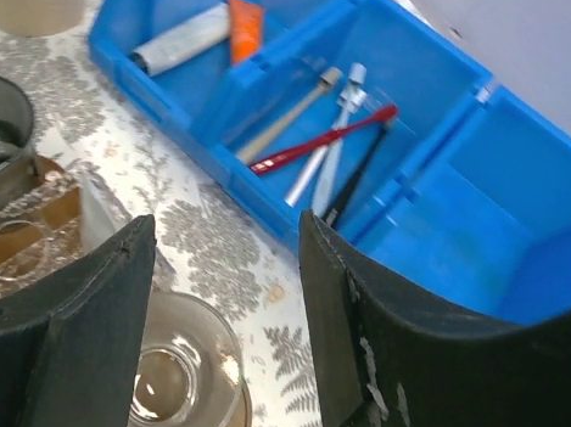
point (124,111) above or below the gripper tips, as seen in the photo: Above.
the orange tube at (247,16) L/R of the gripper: Right.
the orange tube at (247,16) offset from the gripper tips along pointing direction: 39.1 centimetres.
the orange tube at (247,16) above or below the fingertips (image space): Above.
